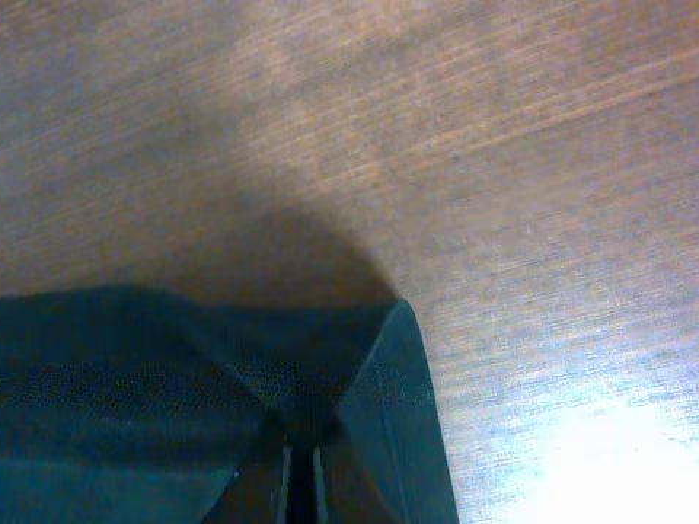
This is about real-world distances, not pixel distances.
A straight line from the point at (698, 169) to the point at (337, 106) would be 12.4 cm long.
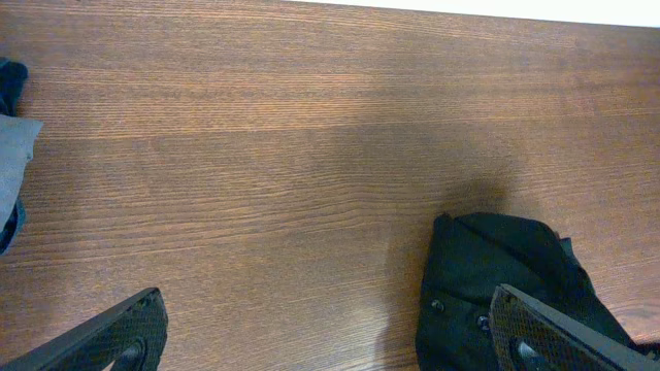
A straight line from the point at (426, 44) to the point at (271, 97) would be 20.6 cm long.
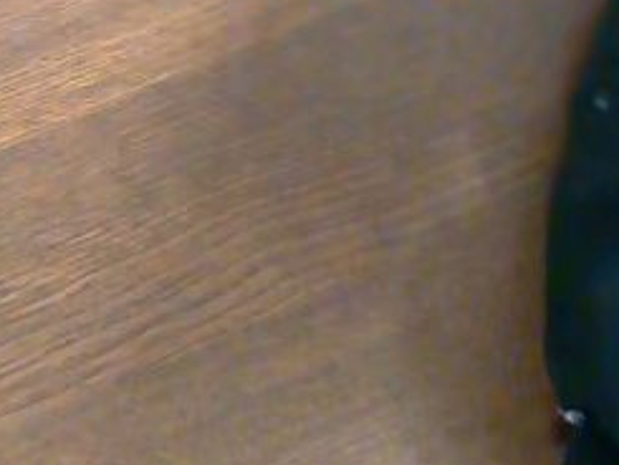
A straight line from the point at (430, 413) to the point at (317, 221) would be 8.8 cm long.
